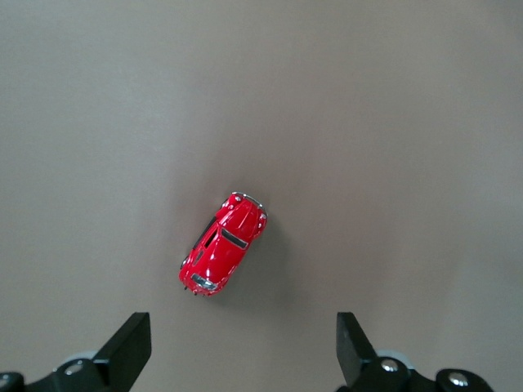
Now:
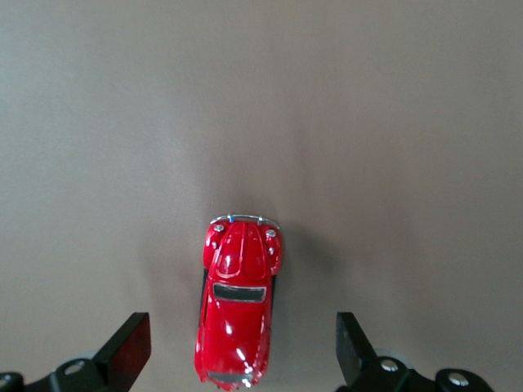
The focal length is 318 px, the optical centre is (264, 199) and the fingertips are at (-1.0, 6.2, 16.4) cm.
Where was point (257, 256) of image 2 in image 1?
[251, 225]
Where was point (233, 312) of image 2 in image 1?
[226, 247]
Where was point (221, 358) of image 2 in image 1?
[205, 270]
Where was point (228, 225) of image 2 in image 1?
[242, 200]
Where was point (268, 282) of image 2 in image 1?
[250, 241]
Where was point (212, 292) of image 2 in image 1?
[219, 232]
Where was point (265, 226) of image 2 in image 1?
[261, 211]
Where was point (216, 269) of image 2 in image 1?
[226, 221]
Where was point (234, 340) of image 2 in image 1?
[218, 263]
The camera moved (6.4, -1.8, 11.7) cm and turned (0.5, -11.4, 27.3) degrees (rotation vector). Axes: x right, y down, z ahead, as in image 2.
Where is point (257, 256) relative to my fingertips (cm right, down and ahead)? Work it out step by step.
In image 1: (251, 225)
Lens distortion: small
Without the rotation = (251, 225) rotated by (-0.5, 11.4, -27.3) degrees = (327, 216)
Parallax in x = 327 - 257 = 70 px
Pixels from centre = 327 - 264 = 63 px
Depth = (focal length * move right - pixels from centre * move ahead) / parallax = (318 * 6.4 - 63 * 11.7) / 70 = (2035.2 - 737.1) / 70 = 1298.1 / 70 = 18.5 cm
Right of the camera = (x - centre x) * depth / focal length = (257 - 264) * 18.5 / 318 = -0.4 cm
Down from the camera = (y - centre y) * depth / focal length = (256 - 199) * 18.5 / 318 = 3.3 cm
From the fingertips = (right, down, depth) - fingertips = (-0.4, 3.3, 18.5) - (-1.0, 6.2, 16.4) = (0.6, -2.9, 2.1) cm
Would closing now pinch that exact spot? no
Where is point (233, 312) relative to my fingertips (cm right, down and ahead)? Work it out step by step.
In image 1: (226, 247)
Lens distortion: small
Without the rotation = (226, 247) rotated by (-0.5, 11.4, -27.3) degrees = (314, 247)
Parallax in x = 314 - 233 = 81 px
Pixels from centre = 314 - 264 = 50 px
Depth = (focal length * move right - pixels from centre * move ahead) / parallax = (318 * 6.4 - 50 * 11.7) / 81 = (2035.2 - 585) / 81 = 1450.2 / 81 = 17.9 cm
Right of the camera = (x - centre x) * depth / focal length = (233 - 264) * 17.9 / 318 = -1.7 cm
Down from the camera = (y - centre y) * depth / focal length = (312 - 199) * 17.9 / 318 = 6.4 cm
From the fingertips = (right, down, depth) - fingertips = (-1.7, 6.4, 17.9) - (-1.0, 6.2, 16.4) = (-0.7, 0.2, 1.5) cm
Would closing now pinch that exact spot? no
